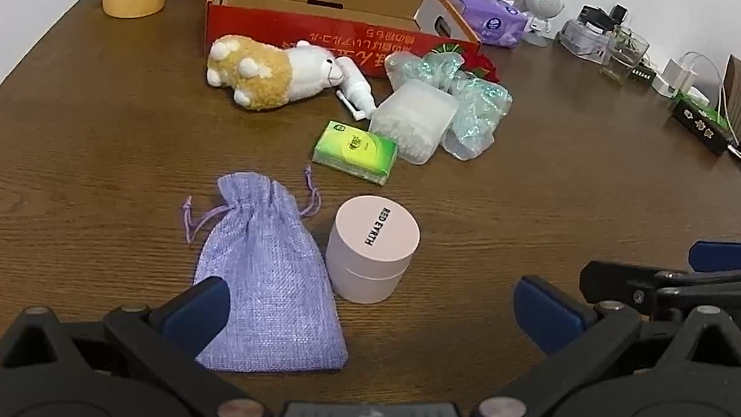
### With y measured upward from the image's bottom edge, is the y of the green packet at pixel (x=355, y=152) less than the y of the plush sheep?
yes

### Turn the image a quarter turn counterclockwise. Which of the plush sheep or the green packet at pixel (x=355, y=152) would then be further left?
the plush sheep

